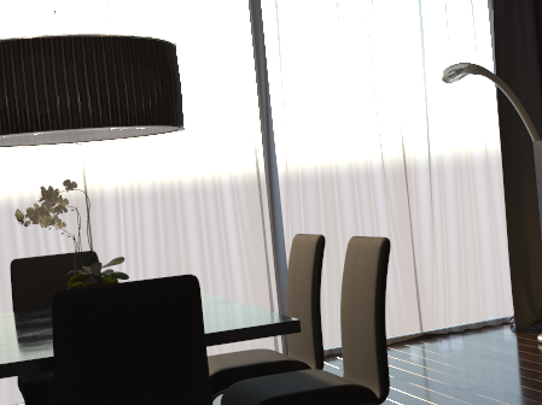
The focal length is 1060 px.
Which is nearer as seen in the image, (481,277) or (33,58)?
(33,58)

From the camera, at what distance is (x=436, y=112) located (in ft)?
24.8

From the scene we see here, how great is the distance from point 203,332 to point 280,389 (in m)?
0.77

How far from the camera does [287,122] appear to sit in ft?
23.5

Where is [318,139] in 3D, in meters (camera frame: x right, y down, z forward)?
(0.32, -0.43, 7.25)

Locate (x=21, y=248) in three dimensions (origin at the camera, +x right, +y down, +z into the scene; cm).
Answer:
(-143, 27, 652)

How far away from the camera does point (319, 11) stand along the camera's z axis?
7.29 m

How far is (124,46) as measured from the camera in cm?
361

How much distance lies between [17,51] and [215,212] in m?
3.49

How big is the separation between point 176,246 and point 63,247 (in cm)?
68

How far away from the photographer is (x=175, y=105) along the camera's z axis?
381 cm

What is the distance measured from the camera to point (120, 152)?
6777 mm

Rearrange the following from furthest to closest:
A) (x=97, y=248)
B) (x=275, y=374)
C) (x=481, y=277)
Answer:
(x=481, y=277), (x=97, y=248), (x=275, y=374)

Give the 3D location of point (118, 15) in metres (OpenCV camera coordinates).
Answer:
(-0.91, -1.15, 6.74)

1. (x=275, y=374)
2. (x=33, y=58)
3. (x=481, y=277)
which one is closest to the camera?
(x=33, y=58)

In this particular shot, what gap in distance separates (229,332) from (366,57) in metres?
4.39

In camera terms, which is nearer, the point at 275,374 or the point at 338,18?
the point at 275,374

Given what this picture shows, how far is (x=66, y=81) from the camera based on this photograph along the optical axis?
11.6 feet

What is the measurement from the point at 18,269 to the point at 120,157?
192 cm

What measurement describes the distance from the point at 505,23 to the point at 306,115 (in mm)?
1593

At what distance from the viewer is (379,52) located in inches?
293

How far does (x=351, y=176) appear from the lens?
7.26 meters
